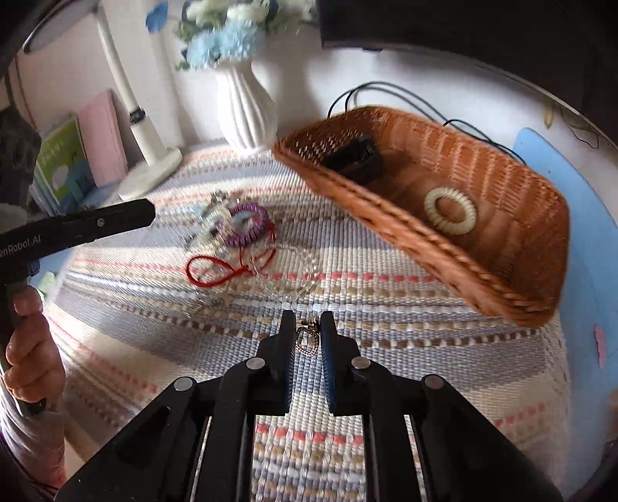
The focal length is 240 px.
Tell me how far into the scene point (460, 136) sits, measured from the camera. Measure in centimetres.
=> Seen from the camera, point (460, 136) lies at a depth of 21.0 centimetres.
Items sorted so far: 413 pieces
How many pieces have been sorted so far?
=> 413 pieces
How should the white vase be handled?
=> Gently, keeping it upright.
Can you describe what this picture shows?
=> A black gripper is over a table with a striped woven cloth, where bracelets and other jewelry lie near a brown wicker basket, a white vase of flowers and a lamp.
